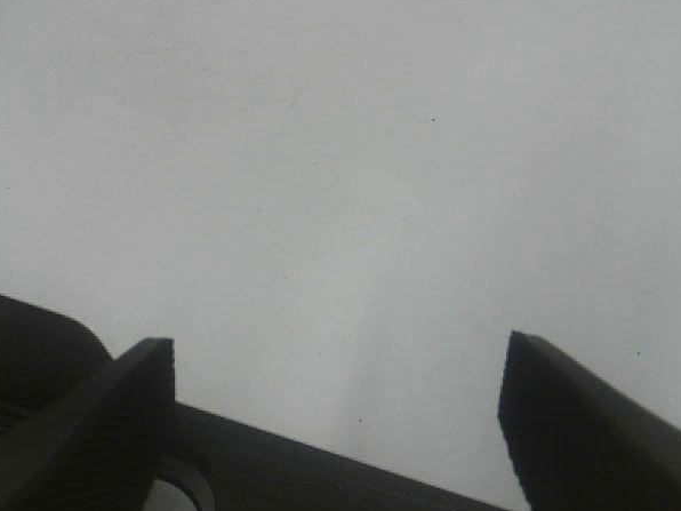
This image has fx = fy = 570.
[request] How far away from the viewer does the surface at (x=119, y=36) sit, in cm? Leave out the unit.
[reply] 35.7
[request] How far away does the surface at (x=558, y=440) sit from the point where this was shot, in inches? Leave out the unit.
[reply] 3.9
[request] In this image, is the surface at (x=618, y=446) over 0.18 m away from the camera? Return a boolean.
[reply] False
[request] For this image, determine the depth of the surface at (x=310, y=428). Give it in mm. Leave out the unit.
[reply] 331
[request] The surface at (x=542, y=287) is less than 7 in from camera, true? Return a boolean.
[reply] False
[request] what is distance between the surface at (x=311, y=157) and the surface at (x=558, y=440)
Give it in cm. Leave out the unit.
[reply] 28.0
